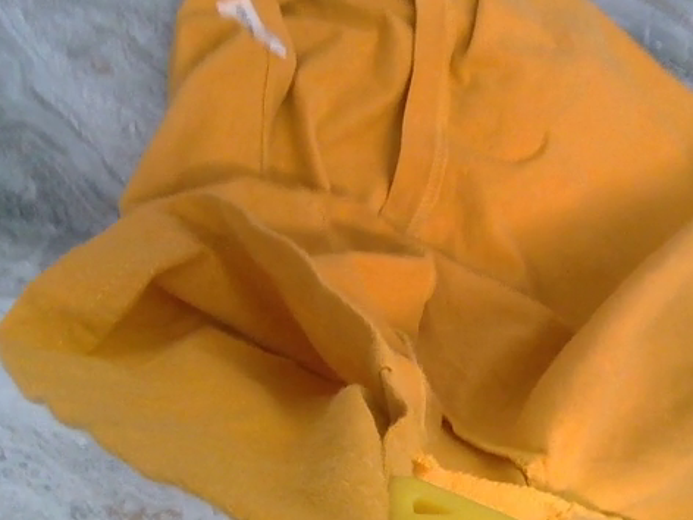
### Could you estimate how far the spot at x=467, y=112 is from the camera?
31.7 cm

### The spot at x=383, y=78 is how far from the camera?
30.5 cm

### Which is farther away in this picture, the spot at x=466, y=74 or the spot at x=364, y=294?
The spot at x=466, y=74

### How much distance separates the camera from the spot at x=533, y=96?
32.8 cm

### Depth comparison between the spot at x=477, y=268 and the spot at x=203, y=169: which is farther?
The spot at x=477, y=268

